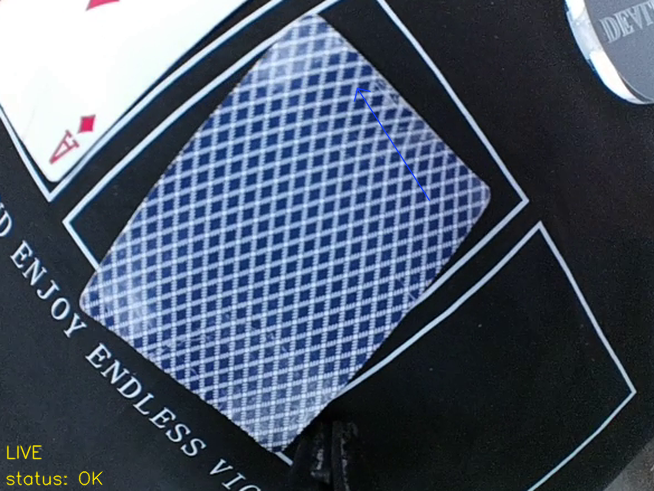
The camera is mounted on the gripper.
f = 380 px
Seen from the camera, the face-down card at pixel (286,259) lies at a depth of 8.4 cm.
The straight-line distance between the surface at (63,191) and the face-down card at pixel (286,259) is 5.8 cm.
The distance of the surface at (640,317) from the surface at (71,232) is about 17.4 cm.
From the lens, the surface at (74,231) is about 7.8 cm away.
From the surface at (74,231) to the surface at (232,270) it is 4.1 cm.
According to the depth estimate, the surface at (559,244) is 9.2 cm from the camera.
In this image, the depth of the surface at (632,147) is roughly 9.2 cm.
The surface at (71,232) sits 7.8 cm from the camera.
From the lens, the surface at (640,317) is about 9.9 cm away.
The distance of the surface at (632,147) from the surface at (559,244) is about 4.5 cm.
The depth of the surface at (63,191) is 7.6 cm.
